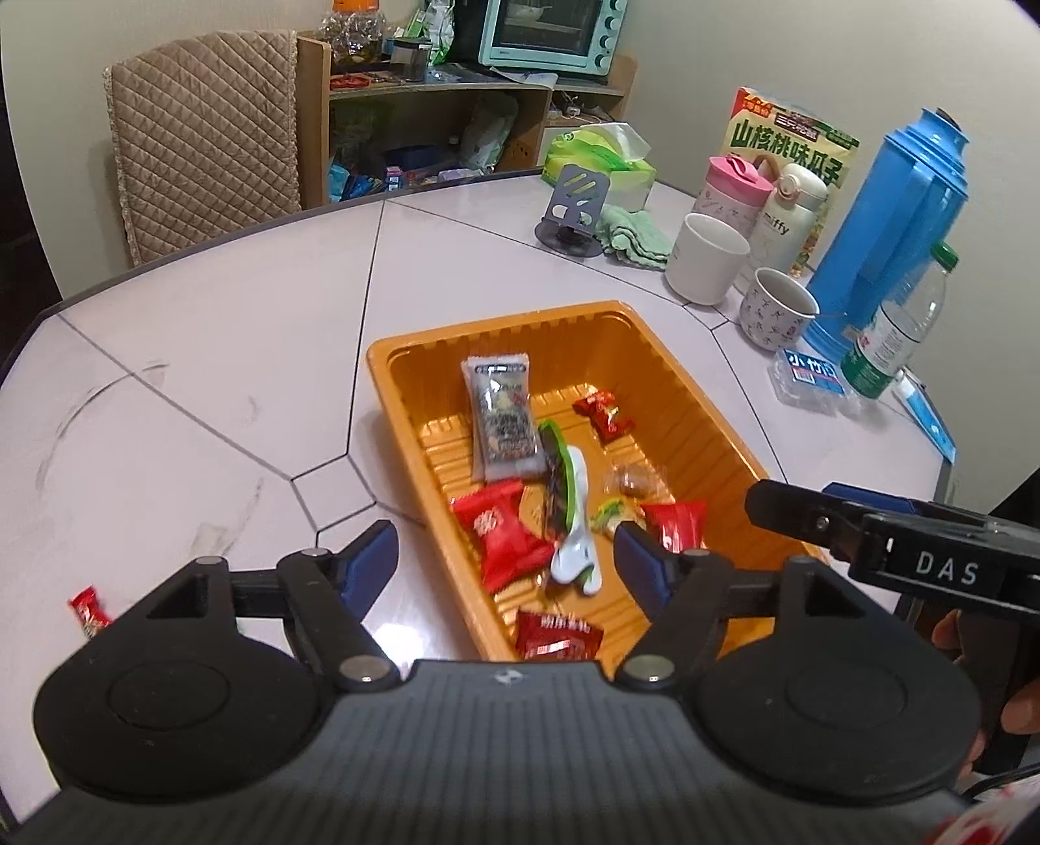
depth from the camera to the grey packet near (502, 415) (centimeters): 32.2
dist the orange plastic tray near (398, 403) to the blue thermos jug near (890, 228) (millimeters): 515
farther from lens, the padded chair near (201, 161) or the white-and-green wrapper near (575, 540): padded chair
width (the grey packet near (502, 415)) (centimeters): 4.0
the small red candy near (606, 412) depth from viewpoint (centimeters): 36.6
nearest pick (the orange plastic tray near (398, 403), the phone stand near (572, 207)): orange plastic tray
